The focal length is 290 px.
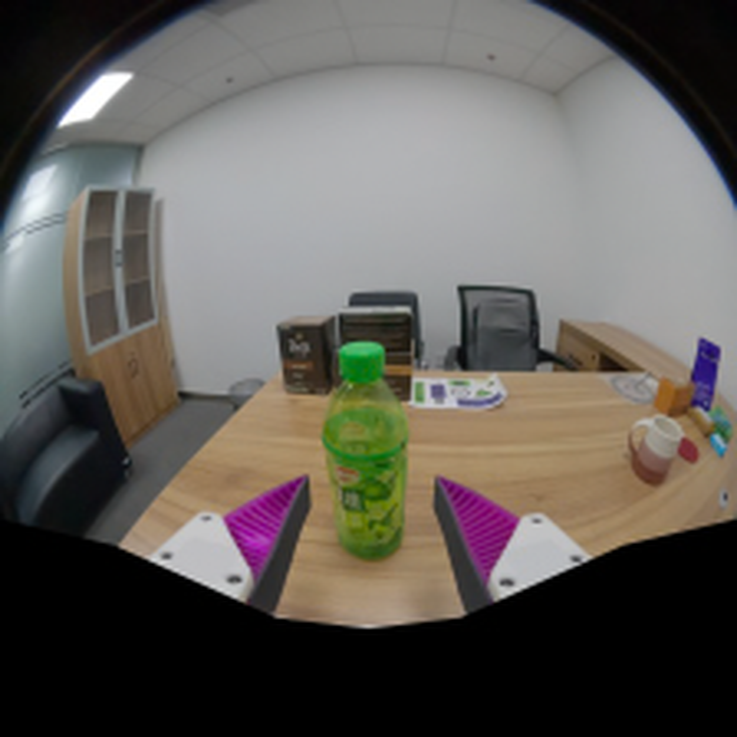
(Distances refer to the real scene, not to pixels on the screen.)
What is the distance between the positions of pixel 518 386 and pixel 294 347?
486 millimetres

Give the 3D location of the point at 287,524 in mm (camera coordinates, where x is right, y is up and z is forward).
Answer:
(-32, -62, 97)

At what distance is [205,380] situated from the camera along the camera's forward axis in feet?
6.738

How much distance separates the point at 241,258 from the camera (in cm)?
168.6

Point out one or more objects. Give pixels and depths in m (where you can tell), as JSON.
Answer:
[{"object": "rectangular ceiling light", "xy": [93, 100]}, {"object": "magazine", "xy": [458, 396], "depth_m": 0.550}, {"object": "light wooden table", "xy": [495, 445], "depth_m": 0.397}, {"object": "orange-and-white container", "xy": [666, 439]}]

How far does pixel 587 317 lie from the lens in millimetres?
1470

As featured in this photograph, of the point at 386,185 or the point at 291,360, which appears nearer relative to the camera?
the point at 291,360

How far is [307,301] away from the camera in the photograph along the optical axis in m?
1.730

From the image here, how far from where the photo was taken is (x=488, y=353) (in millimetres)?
1148

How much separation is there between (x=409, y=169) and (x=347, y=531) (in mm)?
1745

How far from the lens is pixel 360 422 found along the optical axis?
0.596 feet

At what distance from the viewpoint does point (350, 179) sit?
56.51 inches

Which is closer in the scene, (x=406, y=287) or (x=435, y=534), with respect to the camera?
(x=435, y=534)

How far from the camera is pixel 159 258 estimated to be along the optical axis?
1701 millimetres

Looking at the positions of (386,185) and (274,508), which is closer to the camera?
(274,508)

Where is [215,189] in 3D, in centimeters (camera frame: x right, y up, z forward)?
(-110.4, 126.7, 152.3)

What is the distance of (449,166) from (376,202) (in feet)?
1.633

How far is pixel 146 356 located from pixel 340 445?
2311 mm
